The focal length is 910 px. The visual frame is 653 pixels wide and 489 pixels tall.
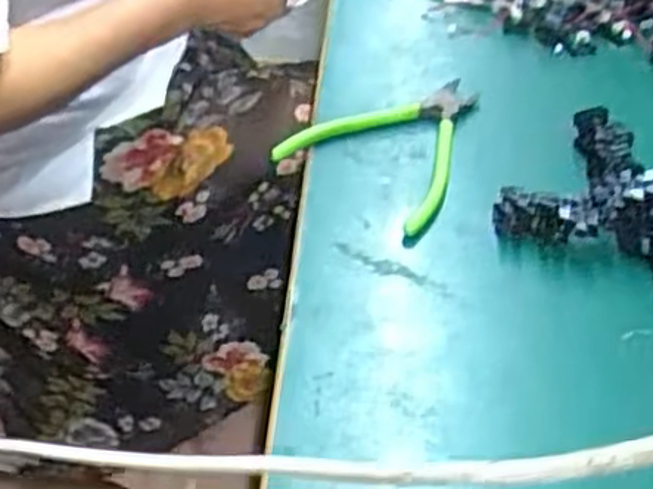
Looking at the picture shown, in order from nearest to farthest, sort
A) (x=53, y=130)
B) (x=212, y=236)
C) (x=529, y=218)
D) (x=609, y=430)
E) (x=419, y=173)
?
(x=609, y=430), (x=529, y=218), (x=419, y=173), (x=53, y=130), (x=212, y=236)

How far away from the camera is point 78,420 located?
1050 millimetres

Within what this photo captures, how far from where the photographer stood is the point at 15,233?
2.751ft

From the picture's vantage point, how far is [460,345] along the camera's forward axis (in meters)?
0.480

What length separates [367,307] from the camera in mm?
496

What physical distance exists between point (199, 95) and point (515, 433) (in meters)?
0.504

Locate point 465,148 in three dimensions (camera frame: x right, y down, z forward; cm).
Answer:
(9.0, -6.3, 59.0)

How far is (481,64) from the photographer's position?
25.61 inches

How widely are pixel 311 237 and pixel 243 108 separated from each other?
329 millimetres

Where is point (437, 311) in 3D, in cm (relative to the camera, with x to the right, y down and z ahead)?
(6.0, 3.6, 49.5)

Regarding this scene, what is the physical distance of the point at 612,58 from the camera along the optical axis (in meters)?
0.645

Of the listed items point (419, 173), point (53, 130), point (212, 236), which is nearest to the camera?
point (419, 173)

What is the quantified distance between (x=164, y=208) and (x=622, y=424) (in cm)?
50.4

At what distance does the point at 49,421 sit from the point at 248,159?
43.9 cm

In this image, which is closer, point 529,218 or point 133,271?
point 529,218

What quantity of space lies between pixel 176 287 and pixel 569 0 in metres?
0.482

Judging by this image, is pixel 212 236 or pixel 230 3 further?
pixel 212 236

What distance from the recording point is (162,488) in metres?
1.168

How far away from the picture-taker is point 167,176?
0.811m

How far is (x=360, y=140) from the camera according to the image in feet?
1.964

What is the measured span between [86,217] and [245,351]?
0.894 ft

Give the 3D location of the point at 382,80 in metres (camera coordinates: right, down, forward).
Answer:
(0.040, -0.116, 0.643)

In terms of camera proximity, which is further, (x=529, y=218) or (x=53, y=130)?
(x=53, y=130)
